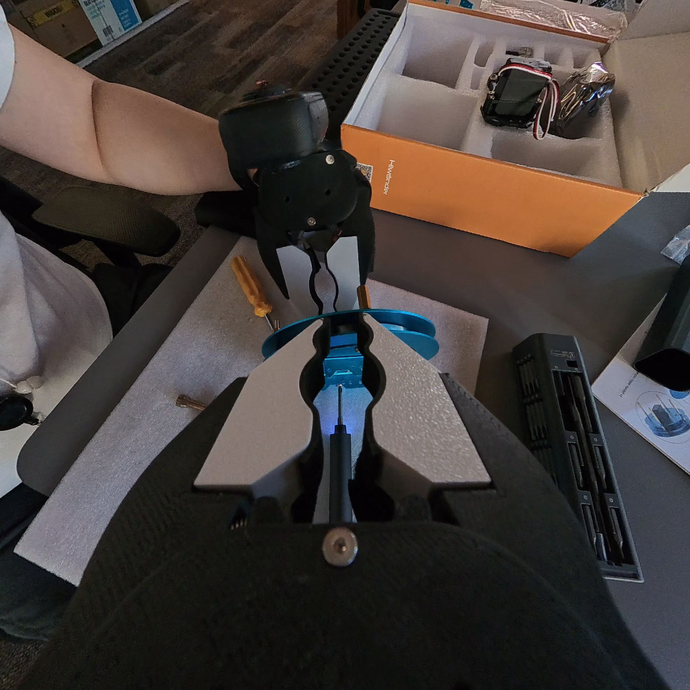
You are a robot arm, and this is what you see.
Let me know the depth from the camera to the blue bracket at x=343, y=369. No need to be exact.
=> 20 cm
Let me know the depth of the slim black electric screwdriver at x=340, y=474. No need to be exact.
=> 21 cm
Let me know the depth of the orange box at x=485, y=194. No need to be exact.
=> 30 cm
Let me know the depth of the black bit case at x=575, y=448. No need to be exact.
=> 21 cm
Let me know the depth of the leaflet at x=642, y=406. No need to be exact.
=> 26 cm
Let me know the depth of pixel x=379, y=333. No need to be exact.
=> 12 cm
